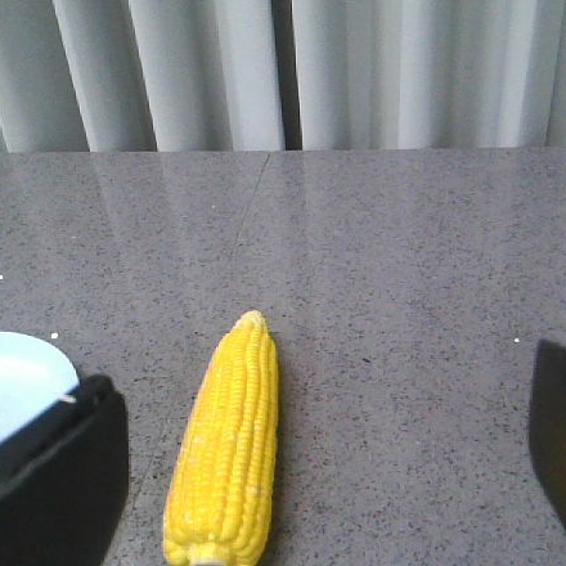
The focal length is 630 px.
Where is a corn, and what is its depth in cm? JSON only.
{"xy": [219, 498], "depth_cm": 29.6}
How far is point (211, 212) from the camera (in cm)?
63.1
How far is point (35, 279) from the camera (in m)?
0.540
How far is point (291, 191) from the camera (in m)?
0.662
